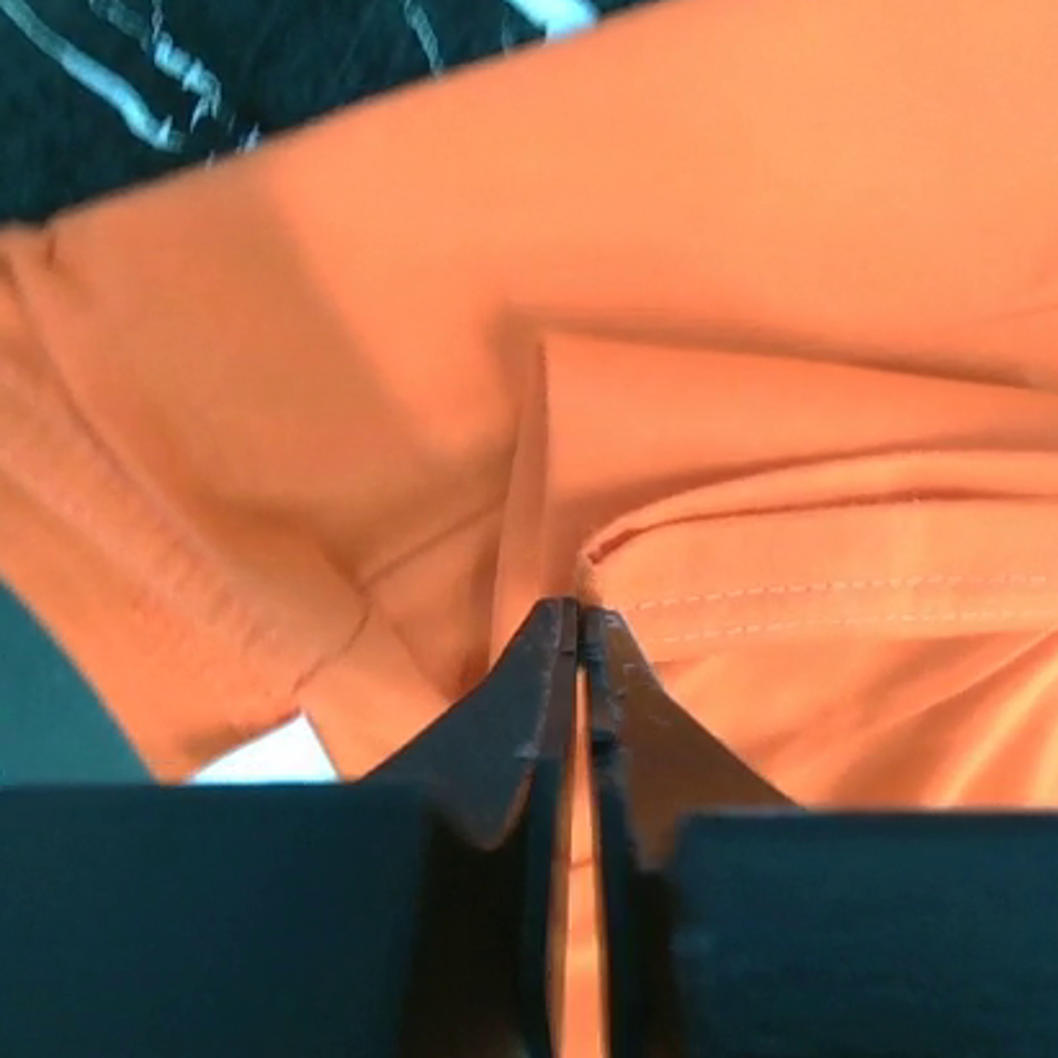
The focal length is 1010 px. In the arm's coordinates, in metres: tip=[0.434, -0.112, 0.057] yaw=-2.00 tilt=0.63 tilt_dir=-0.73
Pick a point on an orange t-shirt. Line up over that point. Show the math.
Orange t-shirt: pixel (904, 315)
Where the gripper would land: (558, 588)
Offset right in the image ≈ 0.067 m
Offset up in the image ≈ 0.044 m
Image right, in the arm's axes = (cos(yaw), sin(yaw)) = (cos(-2.00), sin(-2.00)) = (-0.416, -0.909)
Image up, in the arm's axes = (-sin(yaw), cos(yaw)) = (0.909, -0.416)
Move = offset right · image right + offset up · image up = 0.067 · (-0.416, -0.909) + 0.044 · (0.909, -0.416) = (0.012, -0.079) m
Target = tip + move = (0.434, -0.112) + (0.012, -0.079) = (0.446, -0.191) m
Length of the move = √(0.012² + (-0.079)²) = 0.080 m
Already lined up (within 0.02 m)? 0.080 ≥ 0.02, so no
